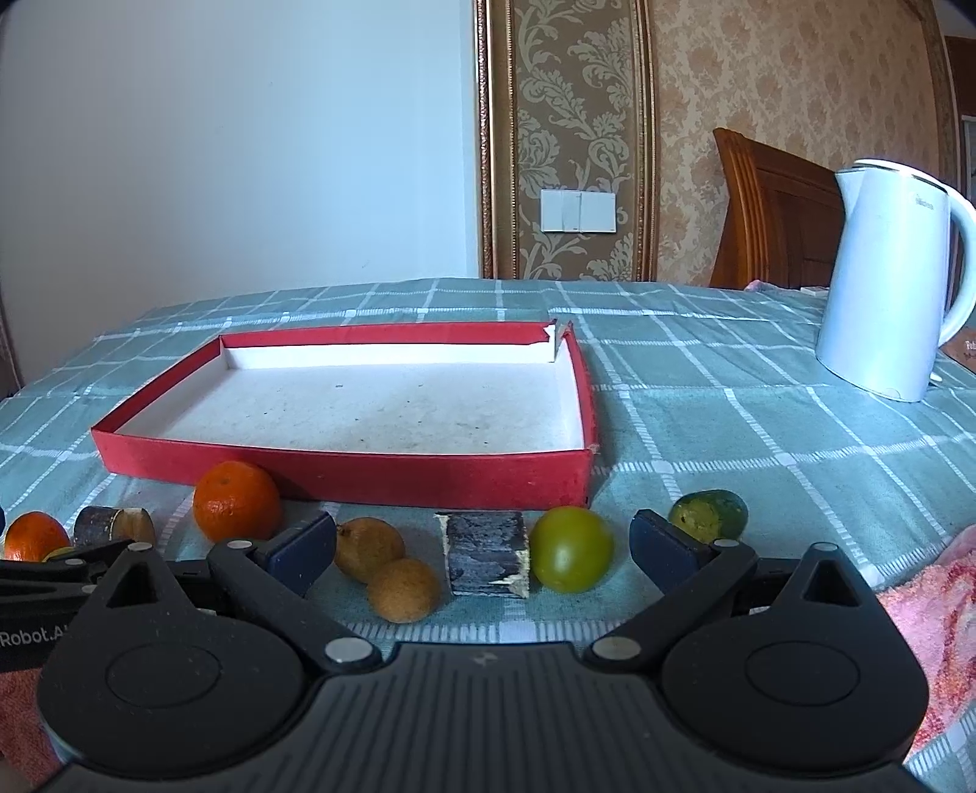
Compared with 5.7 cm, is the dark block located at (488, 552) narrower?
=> Yes.
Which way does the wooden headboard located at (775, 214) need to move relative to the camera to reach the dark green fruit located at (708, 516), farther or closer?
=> Closer.
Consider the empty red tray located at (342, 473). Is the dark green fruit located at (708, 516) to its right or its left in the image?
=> Right.
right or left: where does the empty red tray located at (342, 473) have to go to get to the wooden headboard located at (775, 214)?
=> Right.
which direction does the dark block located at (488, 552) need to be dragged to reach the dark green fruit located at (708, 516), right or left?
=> Right.
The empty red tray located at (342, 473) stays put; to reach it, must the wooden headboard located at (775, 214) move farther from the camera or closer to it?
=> Closer.
